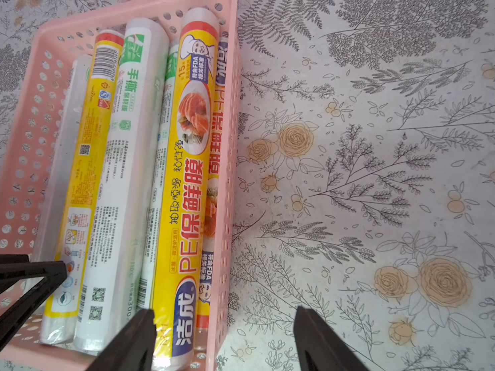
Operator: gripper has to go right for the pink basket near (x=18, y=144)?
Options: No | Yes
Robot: No
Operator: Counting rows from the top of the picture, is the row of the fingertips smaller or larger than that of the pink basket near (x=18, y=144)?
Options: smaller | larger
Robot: larger
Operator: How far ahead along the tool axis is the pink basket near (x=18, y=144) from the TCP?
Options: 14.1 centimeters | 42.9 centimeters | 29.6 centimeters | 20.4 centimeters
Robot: 20.4 centimeters
